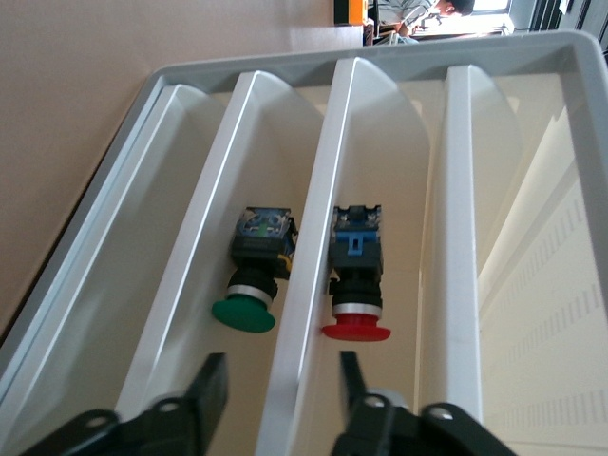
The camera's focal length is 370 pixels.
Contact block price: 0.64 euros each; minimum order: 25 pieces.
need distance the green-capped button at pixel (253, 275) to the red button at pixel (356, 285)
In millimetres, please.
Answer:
about 62 mm
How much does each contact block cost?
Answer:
0.64 euros
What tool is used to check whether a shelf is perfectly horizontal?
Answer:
A spirit level
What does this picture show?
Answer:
A robot gripper's view of a pale divided bin holding two push-button switches, one green and one red.
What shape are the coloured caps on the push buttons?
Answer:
Round, like mushroom heads
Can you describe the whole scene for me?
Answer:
A light-coloured bin with a grey rim is split into long compartments by upright dividers. Two push-button switches, one with a green cap and one with a red cap, lie in neighbouring compartments, and black gripper fingers reach in from the bottom edge. A person is partly visible in the background at the top.
